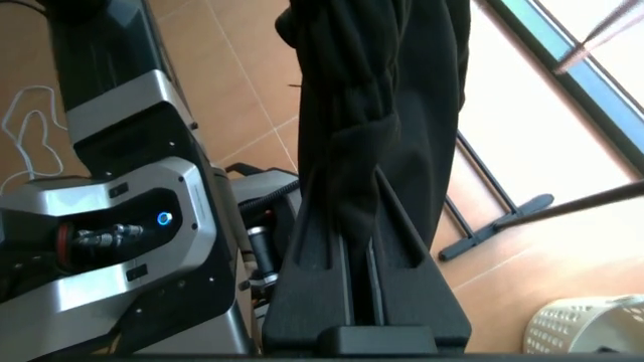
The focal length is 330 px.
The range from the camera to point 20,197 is 35.6 centimetres.
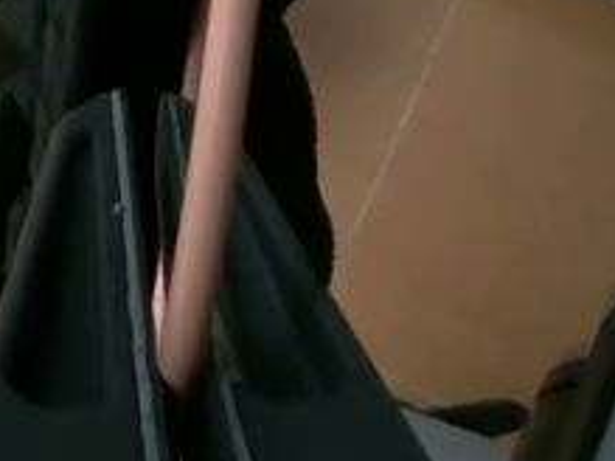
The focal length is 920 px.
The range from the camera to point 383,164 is 139.8 centimetres.
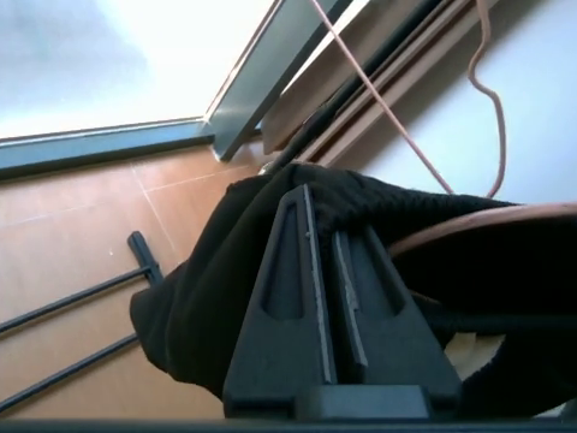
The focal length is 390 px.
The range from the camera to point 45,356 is 92.9 centimetres.
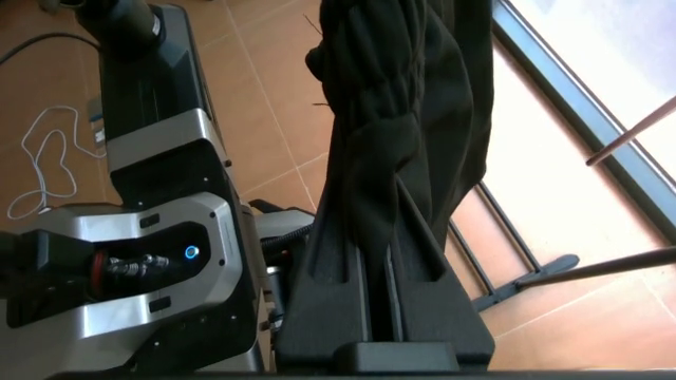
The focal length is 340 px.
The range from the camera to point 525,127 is 117.0 centimetres.
